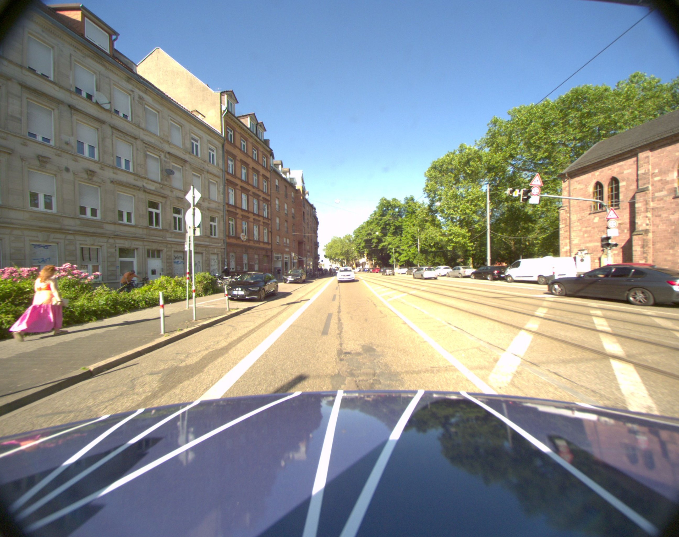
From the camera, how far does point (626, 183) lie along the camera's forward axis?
17762mm

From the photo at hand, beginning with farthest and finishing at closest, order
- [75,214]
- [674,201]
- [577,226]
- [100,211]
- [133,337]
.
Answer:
1. [577,226]
2. [674,201]
3. [100,211]
4. [75,214]
5. [133,337]

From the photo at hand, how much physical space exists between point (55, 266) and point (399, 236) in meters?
59.0

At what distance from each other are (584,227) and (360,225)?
55382 mm

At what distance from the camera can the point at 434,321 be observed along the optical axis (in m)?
7.23

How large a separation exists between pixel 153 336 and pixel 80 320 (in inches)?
124

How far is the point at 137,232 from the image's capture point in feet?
53.8

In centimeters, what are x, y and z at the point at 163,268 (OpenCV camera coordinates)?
(-1349, -19, 1816)

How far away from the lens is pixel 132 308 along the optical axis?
9064 mm

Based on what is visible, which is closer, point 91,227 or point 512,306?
point 512,306

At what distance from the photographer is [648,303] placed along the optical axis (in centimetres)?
809

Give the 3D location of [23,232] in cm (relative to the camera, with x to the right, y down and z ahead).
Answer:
(-1541, -186, 1158)

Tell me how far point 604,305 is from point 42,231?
2610cm

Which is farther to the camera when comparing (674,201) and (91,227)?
(674,201)

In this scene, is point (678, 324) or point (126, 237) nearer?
point (678, 324)

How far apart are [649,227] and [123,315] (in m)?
30.8

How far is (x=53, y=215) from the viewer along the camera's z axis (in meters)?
12.7

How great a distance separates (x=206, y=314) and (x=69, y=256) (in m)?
10.8

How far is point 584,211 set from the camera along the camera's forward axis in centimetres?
2049

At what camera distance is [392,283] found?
23.0 metres

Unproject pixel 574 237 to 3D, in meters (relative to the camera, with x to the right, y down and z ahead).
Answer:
(20.81, -2.94, 21.22)

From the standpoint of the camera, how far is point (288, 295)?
54.4ft

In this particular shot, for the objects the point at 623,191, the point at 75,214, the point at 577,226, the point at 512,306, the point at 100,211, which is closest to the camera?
the point at 512,306
